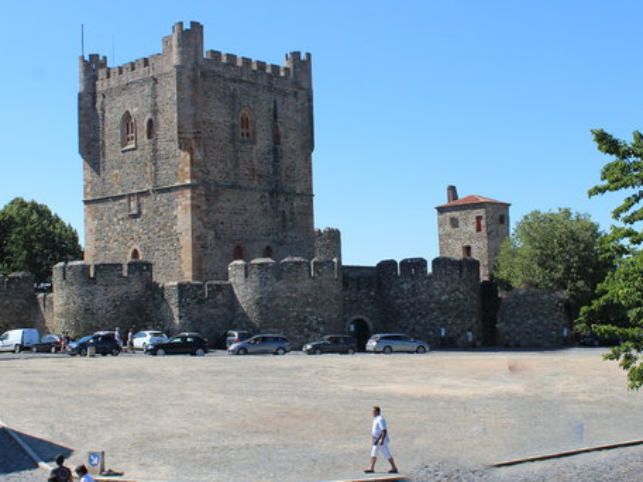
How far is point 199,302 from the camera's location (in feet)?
126

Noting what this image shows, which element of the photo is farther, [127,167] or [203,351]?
[127,167]

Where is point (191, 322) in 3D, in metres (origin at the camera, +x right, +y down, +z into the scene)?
(-5.73, 3.56, 38.23)

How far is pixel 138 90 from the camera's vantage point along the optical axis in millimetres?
45712

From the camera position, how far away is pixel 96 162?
4745 centimetres

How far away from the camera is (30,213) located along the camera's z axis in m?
54.3

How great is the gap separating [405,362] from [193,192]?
1654 centimetres

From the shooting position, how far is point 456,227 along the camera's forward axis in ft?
250

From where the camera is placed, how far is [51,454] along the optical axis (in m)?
15.2

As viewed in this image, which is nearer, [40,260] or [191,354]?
[191,354]

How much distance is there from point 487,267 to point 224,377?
168ft

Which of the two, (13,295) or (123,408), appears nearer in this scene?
(123,408)

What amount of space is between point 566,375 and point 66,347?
2054 centimetres

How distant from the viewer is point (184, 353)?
35.2 metres

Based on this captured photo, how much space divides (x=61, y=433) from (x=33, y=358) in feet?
53.4

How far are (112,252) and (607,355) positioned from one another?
3507 cm

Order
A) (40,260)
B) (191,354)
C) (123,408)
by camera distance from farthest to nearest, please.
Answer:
(40,260)
(191,354)
(123,408)

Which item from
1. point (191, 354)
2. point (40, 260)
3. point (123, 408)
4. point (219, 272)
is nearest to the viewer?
point (123, 408)

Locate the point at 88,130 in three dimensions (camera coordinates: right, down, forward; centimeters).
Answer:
(-1275, -605, 4747)

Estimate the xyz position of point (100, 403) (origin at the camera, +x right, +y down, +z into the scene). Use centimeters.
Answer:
(-513, 378, 2025)

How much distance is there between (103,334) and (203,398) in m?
15.0

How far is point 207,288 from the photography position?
127 ft

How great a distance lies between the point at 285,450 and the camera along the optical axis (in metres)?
15.7
